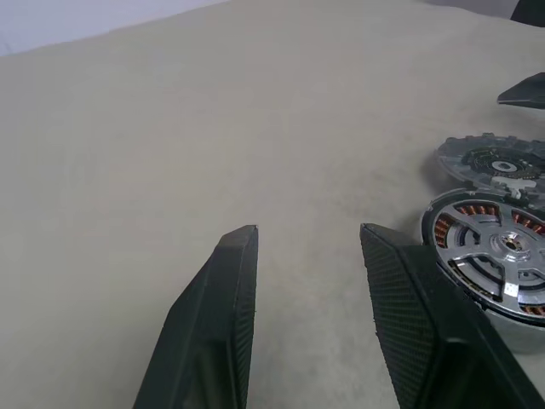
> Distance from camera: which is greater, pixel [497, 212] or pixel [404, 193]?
pixel [404, 193]
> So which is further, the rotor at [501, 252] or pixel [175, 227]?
pixel [175, 227]
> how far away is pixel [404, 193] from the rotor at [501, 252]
3.2 in
